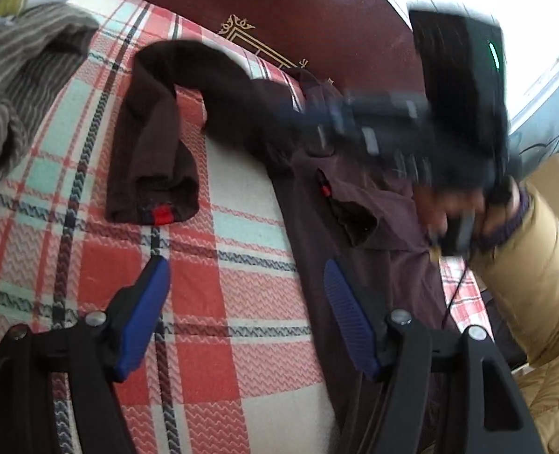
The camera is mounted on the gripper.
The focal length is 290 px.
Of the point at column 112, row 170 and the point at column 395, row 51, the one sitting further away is the point at column 395, row 51.
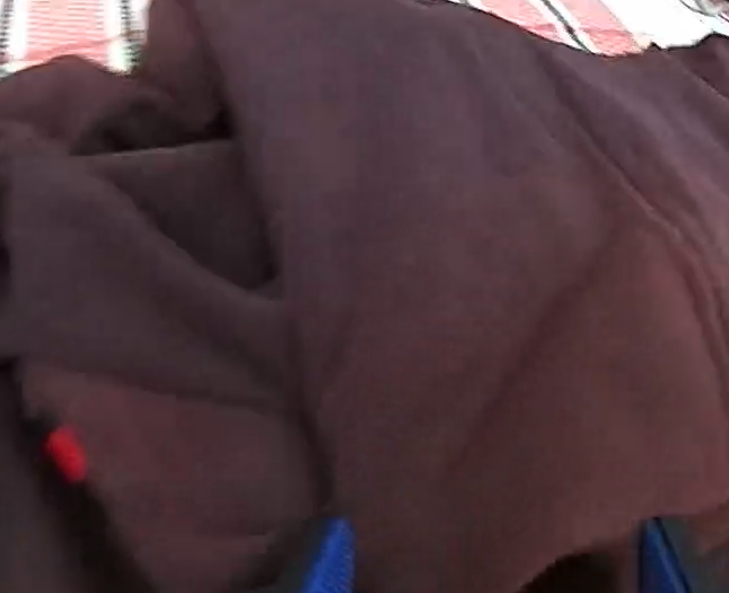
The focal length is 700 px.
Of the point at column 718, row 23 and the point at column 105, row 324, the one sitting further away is the point at column 718, row 23.
